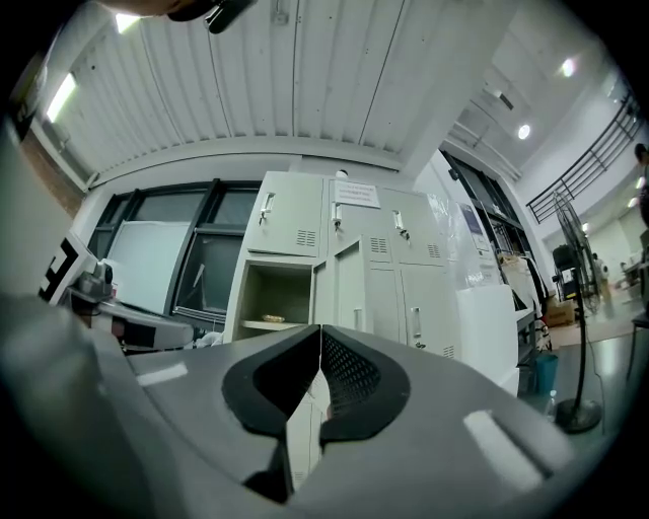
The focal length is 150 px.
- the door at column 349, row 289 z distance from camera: 1.1 ft.
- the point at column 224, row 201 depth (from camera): 5.2 ft.
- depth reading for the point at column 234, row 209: 5.1 ft.
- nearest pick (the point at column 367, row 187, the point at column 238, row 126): The point at column 367, row 187.
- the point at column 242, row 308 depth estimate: 1.6 ft.
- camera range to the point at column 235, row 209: 5.1 ft.
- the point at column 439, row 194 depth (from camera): 5.0 ft.
